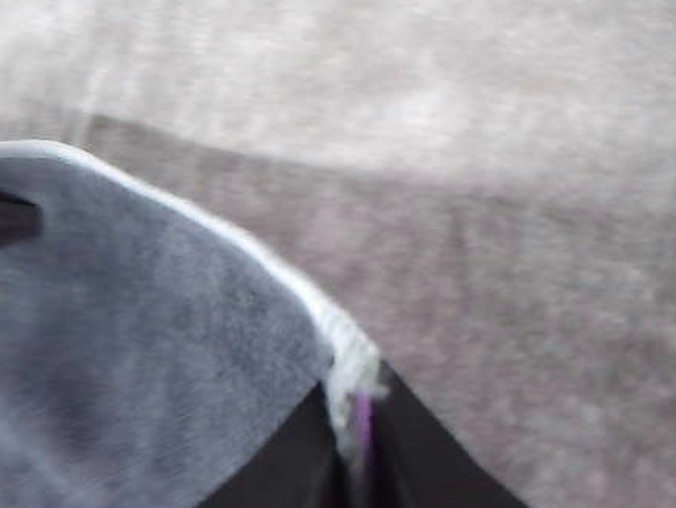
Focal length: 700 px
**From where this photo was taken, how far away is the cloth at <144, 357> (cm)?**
22.2

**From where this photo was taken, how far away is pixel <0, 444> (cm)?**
26.2

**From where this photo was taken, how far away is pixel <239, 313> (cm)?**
19.4

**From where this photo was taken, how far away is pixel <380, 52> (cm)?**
18.2

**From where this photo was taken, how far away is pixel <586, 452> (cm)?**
13.5

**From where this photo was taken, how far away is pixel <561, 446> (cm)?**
13.8

